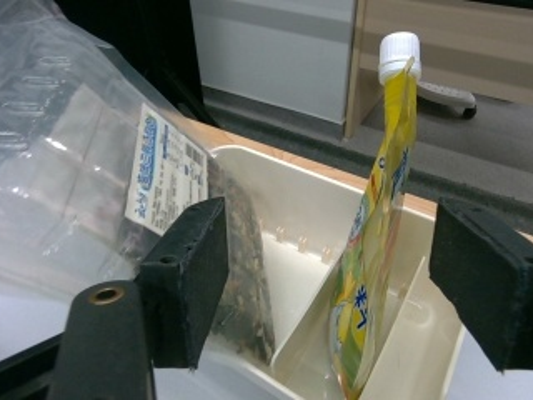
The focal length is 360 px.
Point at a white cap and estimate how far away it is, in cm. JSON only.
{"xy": [402, 42], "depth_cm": 17.7}
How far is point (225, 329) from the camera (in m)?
0.21
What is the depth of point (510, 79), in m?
1.15
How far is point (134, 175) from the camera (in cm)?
18.9
